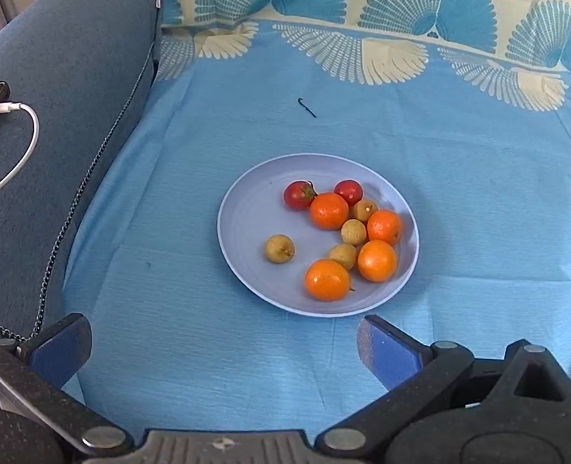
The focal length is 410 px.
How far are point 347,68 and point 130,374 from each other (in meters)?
0.509

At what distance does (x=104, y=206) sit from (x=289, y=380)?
26.1cm

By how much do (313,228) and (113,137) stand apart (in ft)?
0.850

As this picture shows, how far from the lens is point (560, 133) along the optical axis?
21.26 inches

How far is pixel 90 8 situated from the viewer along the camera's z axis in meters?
0.436

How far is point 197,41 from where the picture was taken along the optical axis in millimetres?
611

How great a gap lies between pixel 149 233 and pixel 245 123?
196 millimetres

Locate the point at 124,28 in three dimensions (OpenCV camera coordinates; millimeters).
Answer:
(-209, -274, 471)

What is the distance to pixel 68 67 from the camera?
1.201ft

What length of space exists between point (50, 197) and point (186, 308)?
160mm

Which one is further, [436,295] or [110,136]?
[110,136]

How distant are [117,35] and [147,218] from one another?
254 mm

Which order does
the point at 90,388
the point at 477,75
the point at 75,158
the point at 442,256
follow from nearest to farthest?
the point at 90,388 → the point at 75,158 → the point at 442,256 → the point at 477,75

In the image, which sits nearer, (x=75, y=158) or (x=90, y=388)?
(x=90, y=388)

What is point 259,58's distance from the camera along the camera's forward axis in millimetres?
586

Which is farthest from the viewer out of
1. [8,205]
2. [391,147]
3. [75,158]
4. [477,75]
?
[477,75]

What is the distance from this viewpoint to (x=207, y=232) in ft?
1.327

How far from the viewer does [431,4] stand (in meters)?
0.607

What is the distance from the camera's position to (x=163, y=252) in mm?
386

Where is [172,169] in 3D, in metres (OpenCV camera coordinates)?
(-0.129, -0.071, 0.453)

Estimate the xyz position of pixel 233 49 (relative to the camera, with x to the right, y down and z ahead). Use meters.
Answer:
(-0.076, -0.288, 0.598)

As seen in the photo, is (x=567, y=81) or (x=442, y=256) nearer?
(x=442, y=256)

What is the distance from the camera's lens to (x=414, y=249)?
378 mm
